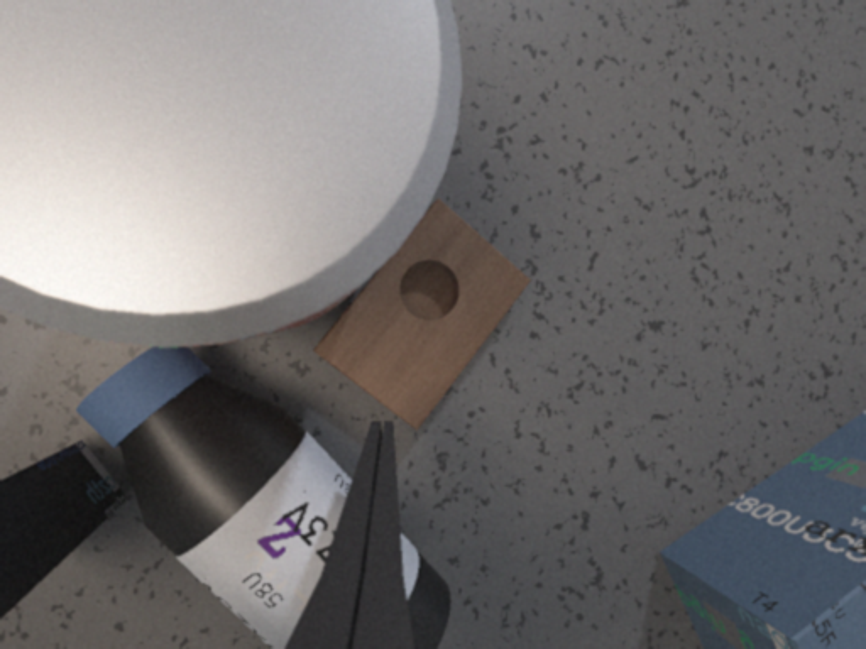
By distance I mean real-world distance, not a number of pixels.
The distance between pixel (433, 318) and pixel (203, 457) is 8.4 centimetres.
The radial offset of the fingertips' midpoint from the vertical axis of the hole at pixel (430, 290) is 4.3 centimetres.
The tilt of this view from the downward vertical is 13 deg.
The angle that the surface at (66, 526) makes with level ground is 90 deg.
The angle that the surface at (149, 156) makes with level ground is 0 deg.
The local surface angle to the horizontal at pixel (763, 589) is 90 deg.
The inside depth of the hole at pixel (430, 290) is 0.8 centimetres.
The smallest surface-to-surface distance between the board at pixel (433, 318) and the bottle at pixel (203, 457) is 1.9 centimetres.
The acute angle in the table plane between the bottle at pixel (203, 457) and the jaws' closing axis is 49 deg.
